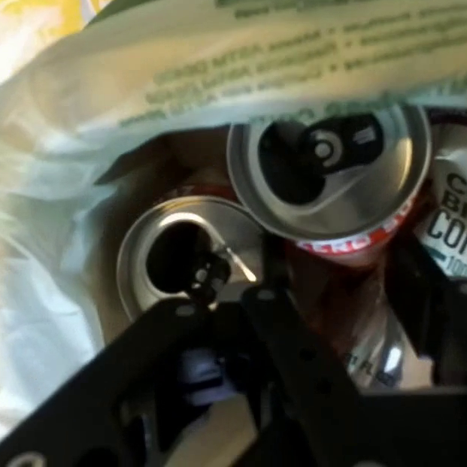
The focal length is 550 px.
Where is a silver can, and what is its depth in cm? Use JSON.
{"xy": [329, 174], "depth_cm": 13.6}
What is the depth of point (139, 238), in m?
0.156
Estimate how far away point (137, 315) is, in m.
0.155
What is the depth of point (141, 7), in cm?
10.7
